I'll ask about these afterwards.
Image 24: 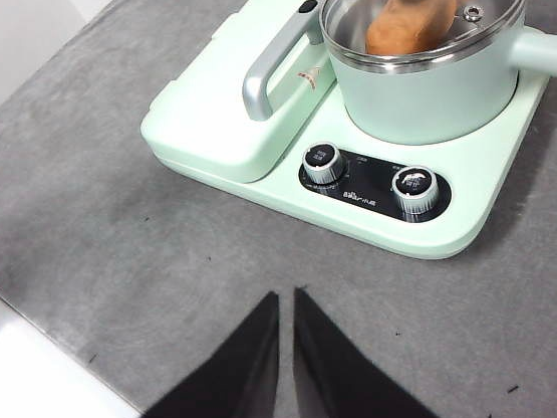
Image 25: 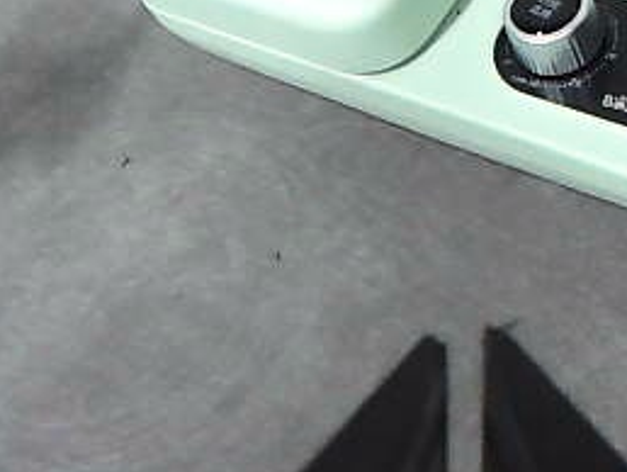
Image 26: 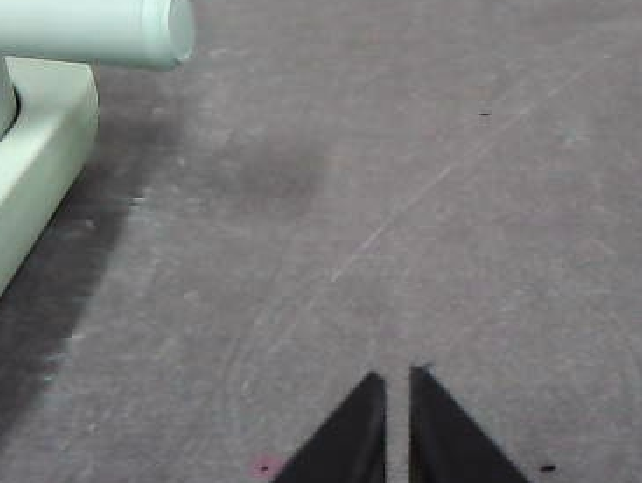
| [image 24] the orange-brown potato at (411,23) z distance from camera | 35.2 cm. |
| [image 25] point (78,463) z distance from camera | 45.6 cm. |
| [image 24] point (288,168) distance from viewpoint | 42.0 cm. |
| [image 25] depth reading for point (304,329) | 44.2 cm. |
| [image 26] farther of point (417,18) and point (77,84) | Point (417,18). |
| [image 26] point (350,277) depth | 33.3 cm. |
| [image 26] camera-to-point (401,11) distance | 58.9 cm. |
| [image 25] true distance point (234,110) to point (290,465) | 17.9 cm. |
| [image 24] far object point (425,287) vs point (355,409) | Point (425,287). |
